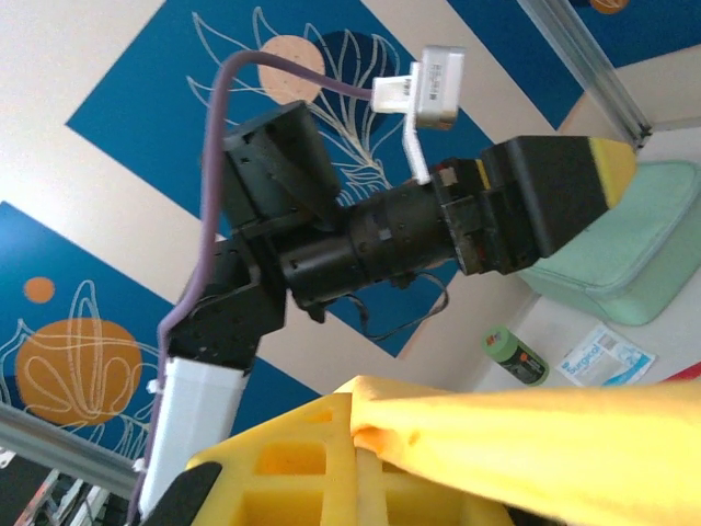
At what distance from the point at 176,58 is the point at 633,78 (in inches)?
30.76

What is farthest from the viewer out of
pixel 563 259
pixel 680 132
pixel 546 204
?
pixel 680 132

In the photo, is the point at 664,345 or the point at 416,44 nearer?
the point at 664,345

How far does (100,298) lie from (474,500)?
2.144 ft

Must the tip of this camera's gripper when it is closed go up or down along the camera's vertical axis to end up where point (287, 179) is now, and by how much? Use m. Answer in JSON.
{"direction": "up", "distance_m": 0.080}

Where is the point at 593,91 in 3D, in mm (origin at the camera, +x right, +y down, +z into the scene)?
(467, -327, 813)

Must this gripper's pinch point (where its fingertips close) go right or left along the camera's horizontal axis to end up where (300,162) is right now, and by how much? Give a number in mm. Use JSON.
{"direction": "left", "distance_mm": 28}

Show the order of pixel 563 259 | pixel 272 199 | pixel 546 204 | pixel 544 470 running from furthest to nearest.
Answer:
pixel 563 259 > pixel 272 199 > pixel 546 204 > pixel 544 470

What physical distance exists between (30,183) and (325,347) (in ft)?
1.57

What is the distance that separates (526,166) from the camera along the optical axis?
199mm

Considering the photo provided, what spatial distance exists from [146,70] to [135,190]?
0.526ft

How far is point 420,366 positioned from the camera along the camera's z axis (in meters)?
0.78

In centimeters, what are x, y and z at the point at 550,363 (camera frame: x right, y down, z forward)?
(31.4, 15.6, 66.6)

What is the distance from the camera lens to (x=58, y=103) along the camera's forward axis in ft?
1.79

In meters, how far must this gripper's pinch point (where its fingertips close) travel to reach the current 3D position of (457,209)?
0.16

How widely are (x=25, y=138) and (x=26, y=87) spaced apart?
0.06 m

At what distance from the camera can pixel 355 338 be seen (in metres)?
0.73

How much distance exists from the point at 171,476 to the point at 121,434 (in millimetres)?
379

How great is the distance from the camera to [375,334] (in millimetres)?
743

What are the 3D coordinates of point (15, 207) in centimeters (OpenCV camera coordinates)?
(-42.9, -7.2, 55.0)

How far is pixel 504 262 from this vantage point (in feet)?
0.70

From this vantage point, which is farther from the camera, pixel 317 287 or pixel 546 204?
pixel 317 287

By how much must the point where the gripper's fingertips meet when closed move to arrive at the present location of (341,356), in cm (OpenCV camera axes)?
(-1.3, 12.5, 63.8)

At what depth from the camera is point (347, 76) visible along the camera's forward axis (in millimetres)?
664

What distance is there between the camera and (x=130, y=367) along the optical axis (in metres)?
0.63

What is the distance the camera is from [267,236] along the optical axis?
0.27 m

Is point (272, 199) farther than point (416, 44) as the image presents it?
No
